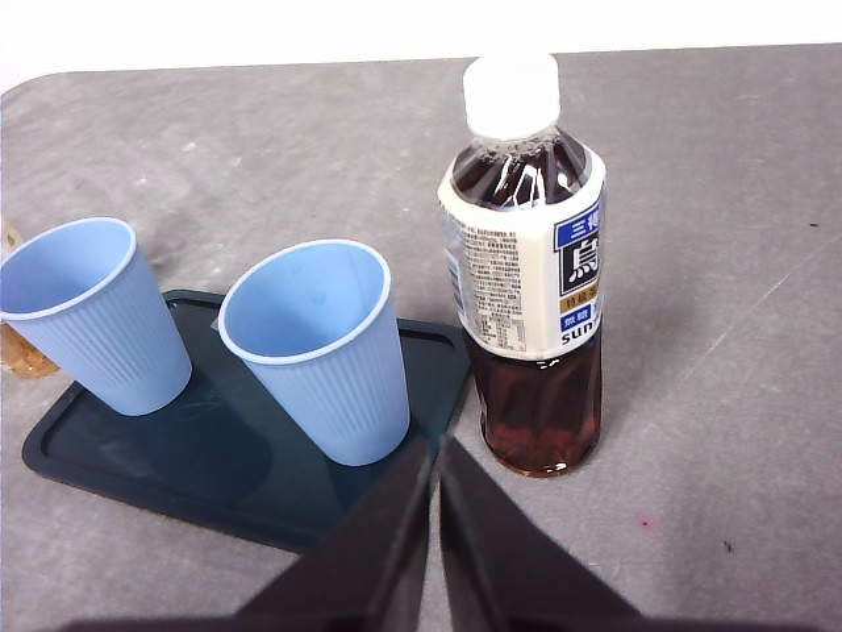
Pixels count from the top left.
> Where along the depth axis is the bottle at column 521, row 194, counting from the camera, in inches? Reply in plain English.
The range from the camera to the bottle at column 521, row 194 is 7.7 inches.
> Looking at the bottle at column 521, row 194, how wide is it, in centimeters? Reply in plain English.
A gripper closing on the bottle at column 521, row 194 needs an opening of about 5.7 centimeters.
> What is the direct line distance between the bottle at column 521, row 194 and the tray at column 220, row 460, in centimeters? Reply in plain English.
The tray at column 220, row 460 lies at a distance from the bottle at column 521, row 194 of about 25.0 centimeters.
